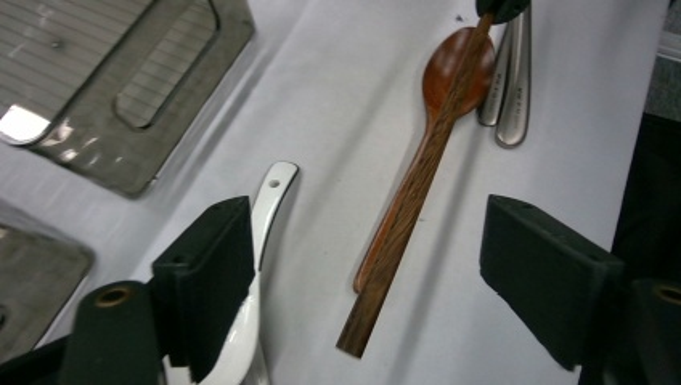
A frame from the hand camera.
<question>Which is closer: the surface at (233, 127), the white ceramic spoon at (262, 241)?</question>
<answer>white ceramic spoon at (262, 241)</answer>
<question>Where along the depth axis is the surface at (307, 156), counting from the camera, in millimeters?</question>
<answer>219</answer>
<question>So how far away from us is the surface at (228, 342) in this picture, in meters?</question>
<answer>0.168</answer>
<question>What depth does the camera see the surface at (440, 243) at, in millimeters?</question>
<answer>198</answer>
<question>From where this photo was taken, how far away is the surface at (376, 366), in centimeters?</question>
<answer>17.9</answer>
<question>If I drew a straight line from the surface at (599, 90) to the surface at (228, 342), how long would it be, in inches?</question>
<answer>10.6</answer>
